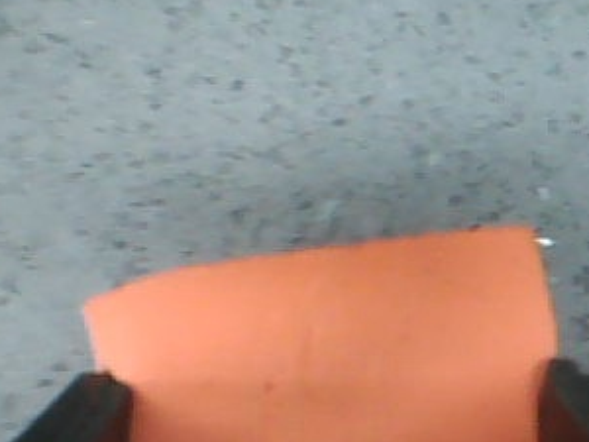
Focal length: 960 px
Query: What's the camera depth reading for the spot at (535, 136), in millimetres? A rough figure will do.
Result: approx. 197 mm
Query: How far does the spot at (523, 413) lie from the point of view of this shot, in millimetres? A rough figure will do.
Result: approx. 116 mm
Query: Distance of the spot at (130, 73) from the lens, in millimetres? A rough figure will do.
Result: approx. 201 mm
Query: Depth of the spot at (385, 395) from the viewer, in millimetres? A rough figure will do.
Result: approx. 115 mm
